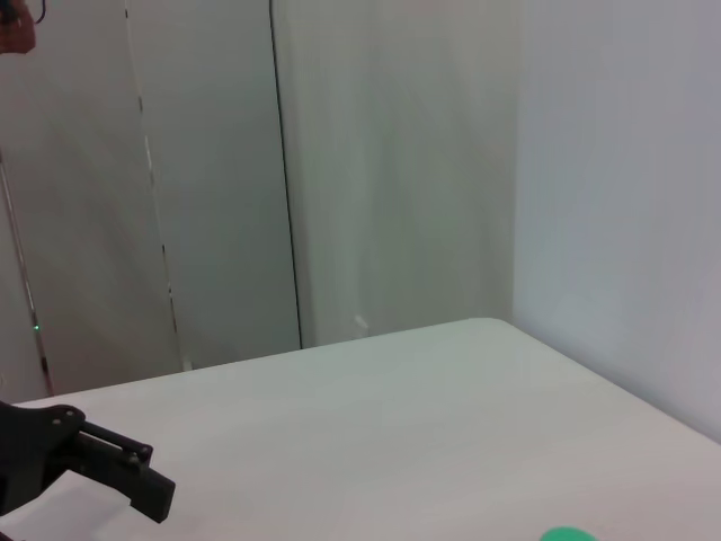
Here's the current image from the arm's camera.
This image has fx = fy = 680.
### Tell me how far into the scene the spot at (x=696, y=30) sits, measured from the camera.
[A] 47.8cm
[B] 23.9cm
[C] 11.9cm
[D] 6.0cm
[A] 47.8cm

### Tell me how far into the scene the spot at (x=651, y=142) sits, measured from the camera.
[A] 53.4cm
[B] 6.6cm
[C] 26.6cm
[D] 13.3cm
[A] 53.4cm

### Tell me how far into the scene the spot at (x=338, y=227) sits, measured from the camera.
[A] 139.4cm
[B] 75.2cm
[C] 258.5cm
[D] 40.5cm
[A] 139.4cm

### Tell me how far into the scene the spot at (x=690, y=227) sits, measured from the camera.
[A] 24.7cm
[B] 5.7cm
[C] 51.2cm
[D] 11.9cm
[C] 51.2cm

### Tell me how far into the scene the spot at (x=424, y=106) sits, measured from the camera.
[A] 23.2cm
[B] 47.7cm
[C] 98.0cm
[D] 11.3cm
[C] 98.0cm

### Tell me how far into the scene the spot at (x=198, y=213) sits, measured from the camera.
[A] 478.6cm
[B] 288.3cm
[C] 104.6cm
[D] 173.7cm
[D] 173.7cm

